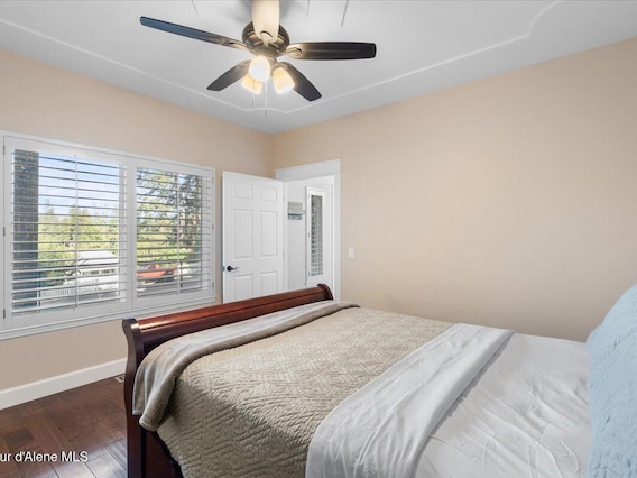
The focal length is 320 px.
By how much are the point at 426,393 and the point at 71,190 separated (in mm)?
3143

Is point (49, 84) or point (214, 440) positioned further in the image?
point (49, 84)

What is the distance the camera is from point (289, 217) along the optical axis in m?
5.13

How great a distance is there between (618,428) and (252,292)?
3.61 m

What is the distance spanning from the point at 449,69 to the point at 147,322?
2871 millimetres

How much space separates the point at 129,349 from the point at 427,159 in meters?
2.81

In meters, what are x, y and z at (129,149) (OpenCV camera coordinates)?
(-1.82, -0.86, 3.20)

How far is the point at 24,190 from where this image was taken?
2.62 metres

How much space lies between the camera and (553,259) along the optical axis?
246 centimetres

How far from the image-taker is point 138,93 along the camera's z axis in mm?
3239

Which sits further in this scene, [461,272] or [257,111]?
[257,111]

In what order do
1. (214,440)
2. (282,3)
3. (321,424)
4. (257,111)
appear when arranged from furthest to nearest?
(257,111), (282,3), (214,440), (321,424)

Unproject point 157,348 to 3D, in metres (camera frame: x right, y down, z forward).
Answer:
(-0.77, 0.53, 1.59)

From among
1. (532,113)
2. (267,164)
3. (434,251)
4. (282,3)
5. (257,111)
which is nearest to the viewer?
(282,3)

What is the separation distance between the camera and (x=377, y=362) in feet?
4.68

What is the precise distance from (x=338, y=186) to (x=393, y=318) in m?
1.97

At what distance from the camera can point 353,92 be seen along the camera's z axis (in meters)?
3.13

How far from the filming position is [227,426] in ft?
3.79

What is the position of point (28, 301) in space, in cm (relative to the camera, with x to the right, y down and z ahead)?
(-227, 49, 263)

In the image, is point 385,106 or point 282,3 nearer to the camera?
point 282,3

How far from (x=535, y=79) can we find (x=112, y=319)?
4215mm

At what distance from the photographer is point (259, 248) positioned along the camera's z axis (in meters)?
4.05

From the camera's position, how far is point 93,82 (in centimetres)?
296
